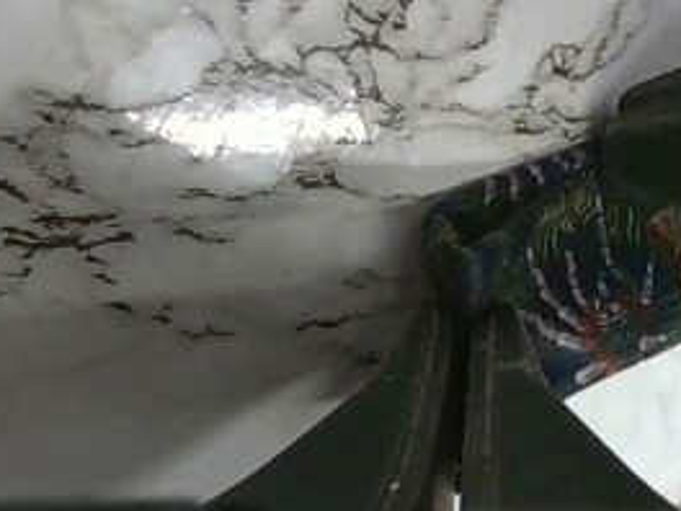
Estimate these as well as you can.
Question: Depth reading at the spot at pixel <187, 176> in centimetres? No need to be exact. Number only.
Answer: 13

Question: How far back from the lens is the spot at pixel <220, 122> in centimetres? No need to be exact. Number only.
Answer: 13

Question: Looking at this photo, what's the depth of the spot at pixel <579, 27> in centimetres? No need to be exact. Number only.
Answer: 16

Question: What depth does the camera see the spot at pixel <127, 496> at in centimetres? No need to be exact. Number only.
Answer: 14

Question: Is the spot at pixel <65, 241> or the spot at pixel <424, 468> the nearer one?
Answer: spot at pixel <424, 468>

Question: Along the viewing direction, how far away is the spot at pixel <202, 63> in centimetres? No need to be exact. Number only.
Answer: 13

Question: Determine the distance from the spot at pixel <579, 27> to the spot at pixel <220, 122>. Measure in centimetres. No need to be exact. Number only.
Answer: 6

